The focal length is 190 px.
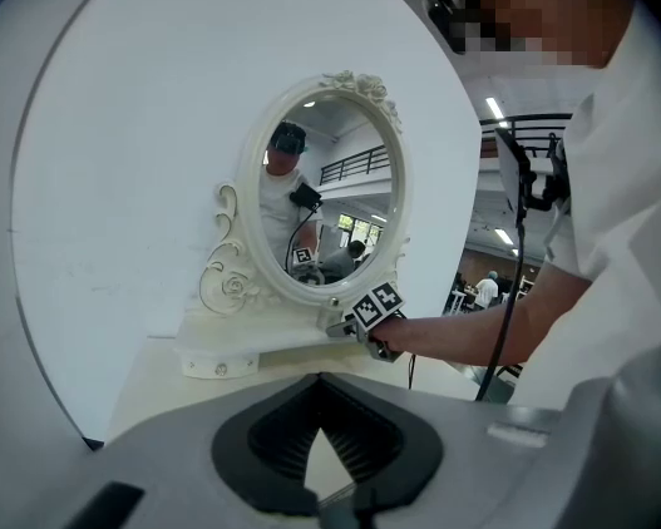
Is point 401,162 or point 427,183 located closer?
point 401,162

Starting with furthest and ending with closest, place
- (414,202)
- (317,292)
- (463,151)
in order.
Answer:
(463,151) > (414,202) > (317,292)

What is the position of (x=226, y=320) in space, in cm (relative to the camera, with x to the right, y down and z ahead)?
(-27.7, 14.6, 44.4)

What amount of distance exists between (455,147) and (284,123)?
958mm

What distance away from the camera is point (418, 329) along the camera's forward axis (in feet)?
1.079

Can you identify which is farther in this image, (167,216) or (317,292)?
(317,292)

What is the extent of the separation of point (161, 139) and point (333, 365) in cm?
78.7

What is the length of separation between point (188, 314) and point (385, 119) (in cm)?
85.6

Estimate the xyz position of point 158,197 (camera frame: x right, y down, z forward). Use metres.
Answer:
(-0.404, -0.175, 0.342)

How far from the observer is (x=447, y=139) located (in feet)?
2.665

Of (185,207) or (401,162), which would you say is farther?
(401,162)

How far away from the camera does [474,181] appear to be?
109.4 centimetres

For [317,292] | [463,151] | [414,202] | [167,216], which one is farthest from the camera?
[463,151]

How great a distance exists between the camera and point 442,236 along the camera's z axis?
0.954 meters

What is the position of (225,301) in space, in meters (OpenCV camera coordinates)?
(-0.276, 0.094, 0.444)

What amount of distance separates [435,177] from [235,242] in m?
0.891

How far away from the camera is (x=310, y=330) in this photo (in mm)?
534

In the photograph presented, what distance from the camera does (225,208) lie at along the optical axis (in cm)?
40.2

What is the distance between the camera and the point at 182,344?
0.320 m

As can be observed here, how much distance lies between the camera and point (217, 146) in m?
0.374

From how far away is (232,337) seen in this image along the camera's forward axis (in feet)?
1.295

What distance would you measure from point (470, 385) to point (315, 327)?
0.666m

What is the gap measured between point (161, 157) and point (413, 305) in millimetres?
1134
